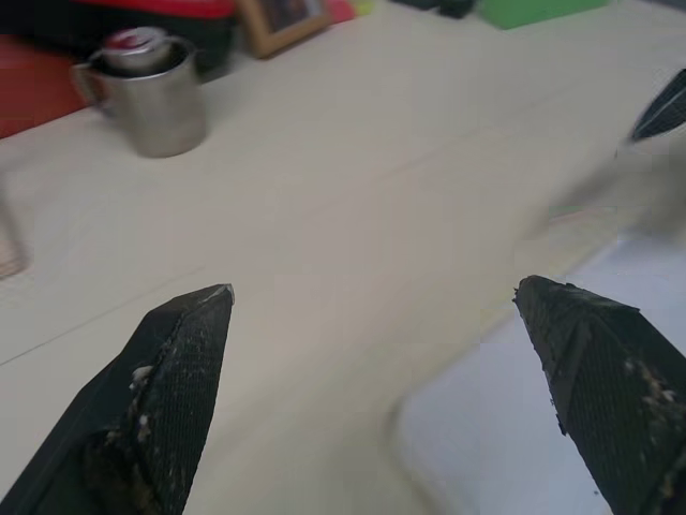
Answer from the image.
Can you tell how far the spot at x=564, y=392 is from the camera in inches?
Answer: 3 inches
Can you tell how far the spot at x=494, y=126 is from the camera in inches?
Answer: 15 inches
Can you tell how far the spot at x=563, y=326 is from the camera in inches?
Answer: 3 inches
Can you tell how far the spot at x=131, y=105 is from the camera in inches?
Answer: 13 inches
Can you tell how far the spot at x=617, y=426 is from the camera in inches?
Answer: 3 inches
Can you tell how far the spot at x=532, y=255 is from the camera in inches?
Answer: 11 inches
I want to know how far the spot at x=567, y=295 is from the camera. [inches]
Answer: 3 inches
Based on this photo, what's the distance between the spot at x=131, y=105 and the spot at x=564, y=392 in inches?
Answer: 14 inches
